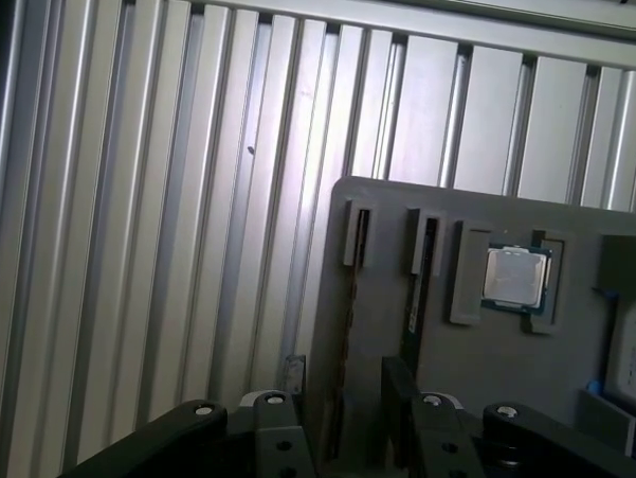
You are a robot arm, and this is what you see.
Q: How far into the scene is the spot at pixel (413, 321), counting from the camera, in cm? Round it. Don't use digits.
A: Twenty-three centimetres
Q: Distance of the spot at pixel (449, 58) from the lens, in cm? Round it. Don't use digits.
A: Twenty-five centimetres
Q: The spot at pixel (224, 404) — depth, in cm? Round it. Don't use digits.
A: Twenty-four centimetres
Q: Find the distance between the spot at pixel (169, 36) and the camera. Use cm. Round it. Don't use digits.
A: Twenty-four centimetres
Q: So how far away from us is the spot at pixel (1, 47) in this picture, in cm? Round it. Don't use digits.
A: Twenty-four centimetres
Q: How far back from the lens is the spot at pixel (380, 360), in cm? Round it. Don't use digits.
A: Twenty-four centimetres
